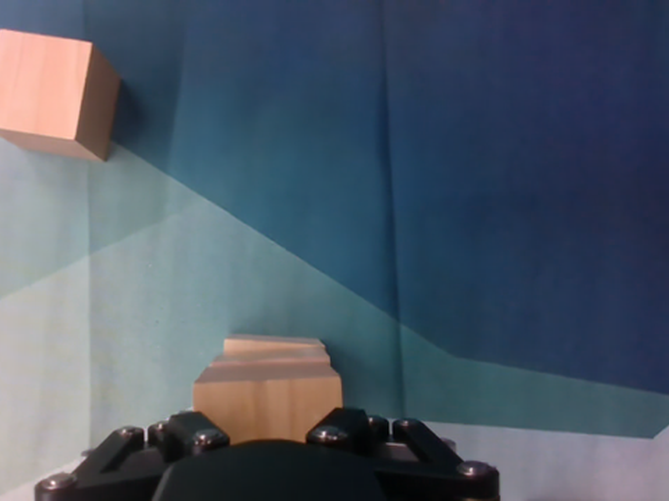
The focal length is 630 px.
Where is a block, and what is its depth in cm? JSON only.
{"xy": [53, 84], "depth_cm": 37.5}
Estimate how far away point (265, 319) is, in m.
0.422
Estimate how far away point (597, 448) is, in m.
0.414
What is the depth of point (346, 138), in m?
0.433
